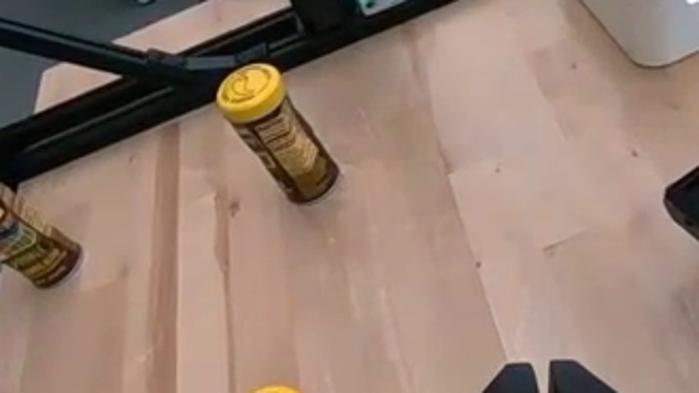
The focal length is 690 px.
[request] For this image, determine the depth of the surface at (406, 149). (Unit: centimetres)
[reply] Approximately 57 centimetres
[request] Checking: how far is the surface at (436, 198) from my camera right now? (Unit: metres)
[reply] Approximately 0.52 metres
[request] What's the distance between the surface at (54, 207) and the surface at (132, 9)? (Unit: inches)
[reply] Approximately 84 inches
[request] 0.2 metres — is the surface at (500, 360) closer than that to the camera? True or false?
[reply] False
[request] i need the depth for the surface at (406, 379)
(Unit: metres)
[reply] Approximately 0.44 metres
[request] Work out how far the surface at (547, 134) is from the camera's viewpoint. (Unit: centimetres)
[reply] Approximately 52 centimetres
